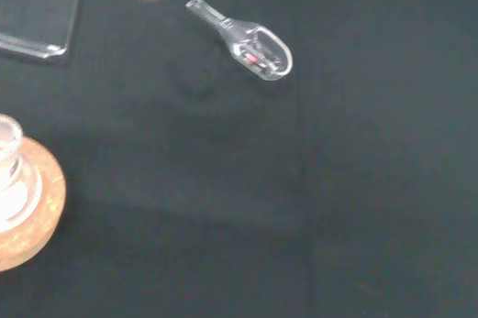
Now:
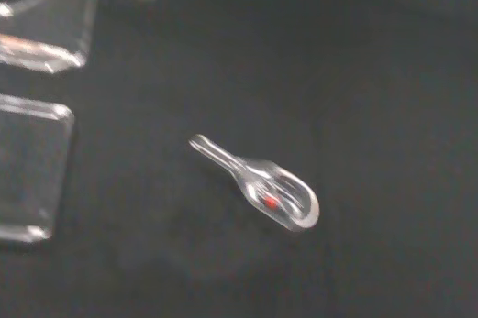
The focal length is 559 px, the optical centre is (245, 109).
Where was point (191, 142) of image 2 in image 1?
[188, 4]
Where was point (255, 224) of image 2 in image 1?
[238, 74]
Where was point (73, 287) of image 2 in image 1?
[84, 96]
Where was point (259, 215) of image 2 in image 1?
[242, 68]
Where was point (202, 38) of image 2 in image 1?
out of view
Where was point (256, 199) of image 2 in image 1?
[239, 55]
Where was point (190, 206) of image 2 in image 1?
[183, 53]
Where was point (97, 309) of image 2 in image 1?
[104, 115]
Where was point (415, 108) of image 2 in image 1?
[382, 7]
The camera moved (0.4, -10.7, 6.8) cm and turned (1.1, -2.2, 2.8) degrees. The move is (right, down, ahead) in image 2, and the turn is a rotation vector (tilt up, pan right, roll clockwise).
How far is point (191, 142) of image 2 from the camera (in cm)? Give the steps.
Match in image 1: (188, 4)
Lens distortion: small
Corrected for the turn = (188, 4) rotated by (-1.1, 2.2, -2.8) degrees = (205, 18)
Parallax in y = 18 - 142 = -124 px
Pixels from centre = 18 - 109 = -91 px
Depth = (focal length · move down - pixels from centre · move ahead) / parallax = (559 · (-10.7) - (-91) · 6.8) / (-124) = (-5981.3 - (-618.8)) / (-124) = -5362.5 / (-124) = 43.2 cm
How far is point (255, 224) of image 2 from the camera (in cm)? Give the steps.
Match in image 1: (238, 74)
Lens distortion: small
Corrected for the turn = (238, 74) rotated by (-1.1, 2.2, -2.8) degrees = (258, 85)
Parallax in y = 85 - 224 = -139 px
Pixels from centre = 85 - 109 = -24 px
Depth = (focal length · move down - pixels from centre · move ahead) / parallax = (559 · (-10.7) - (-24) · 6.8) / (-139) = (-5981.3 - (-163.2)) / (-139) = -5818.1 / (-139) = 41.9 cm
